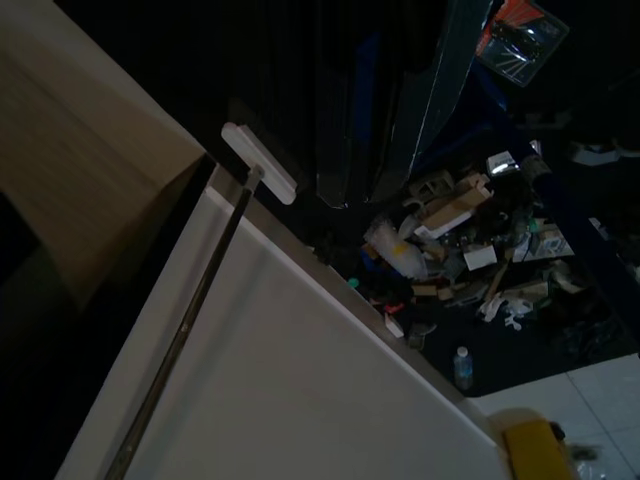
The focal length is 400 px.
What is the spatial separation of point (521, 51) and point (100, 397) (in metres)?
0.854

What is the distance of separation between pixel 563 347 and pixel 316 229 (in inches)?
29.52

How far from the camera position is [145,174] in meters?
0.957

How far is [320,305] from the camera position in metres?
1.002

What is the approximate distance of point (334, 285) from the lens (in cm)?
107.7

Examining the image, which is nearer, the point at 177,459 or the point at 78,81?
the point at 177,459

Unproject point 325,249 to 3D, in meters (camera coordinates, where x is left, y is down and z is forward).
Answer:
(-0.017, 0.005, 1.016)

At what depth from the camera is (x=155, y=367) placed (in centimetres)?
57.0

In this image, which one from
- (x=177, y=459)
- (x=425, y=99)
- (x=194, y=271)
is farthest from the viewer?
(x=194, y=271)

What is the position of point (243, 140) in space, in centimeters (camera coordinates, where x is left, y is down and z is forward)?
(14.7, -21.0, 79.2)

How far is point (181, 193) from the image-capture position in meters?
0.799

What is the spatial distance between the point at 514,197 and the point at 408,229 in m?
0.241

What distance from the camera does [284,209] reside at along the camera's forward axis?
98.2 cm

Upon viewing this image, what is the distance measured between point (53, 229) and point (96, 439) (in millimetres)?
814

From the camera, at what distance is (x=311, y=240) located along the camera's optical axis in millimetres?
1038

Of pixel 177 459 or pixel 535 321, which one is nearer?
pixel 177 459

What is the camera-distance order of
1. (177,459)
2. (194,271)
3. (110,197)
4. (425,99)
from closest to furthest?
(425,99) → (177,459) → (194,271) → (110,197)

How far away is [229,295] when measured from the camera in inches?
30.06

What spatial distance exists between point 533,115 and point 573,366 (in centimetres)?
98.1

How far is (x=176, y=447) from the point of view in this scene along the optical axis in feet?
1.769

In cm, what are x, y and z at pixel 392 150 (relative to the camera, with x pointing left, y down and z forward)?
(-1.4, -1.9, 7.8)

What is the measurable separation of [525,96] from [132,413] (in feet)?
2.781
